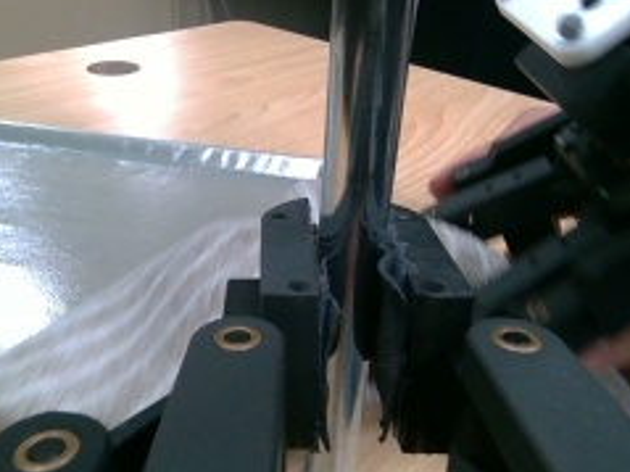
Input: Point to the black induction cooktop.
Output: Not found
Input: Find a shiny upright post. Give the pixel, then the depth in meters.
Output: [370, 85], 0.080 metres
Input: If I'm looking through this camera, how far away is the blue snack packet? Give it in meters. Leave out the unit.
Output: Blue snack packet not visible
